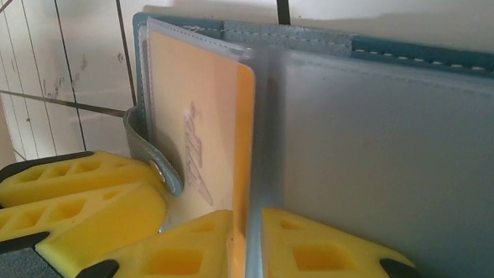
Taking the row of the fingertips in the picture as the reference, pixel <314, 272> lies below it.
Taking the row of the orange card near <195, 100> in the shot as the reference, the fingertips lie below it.
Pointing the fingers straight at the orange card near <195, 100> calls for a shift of 2 cm left and 3 cm up.
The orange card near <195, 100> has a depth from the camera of 10 cm.
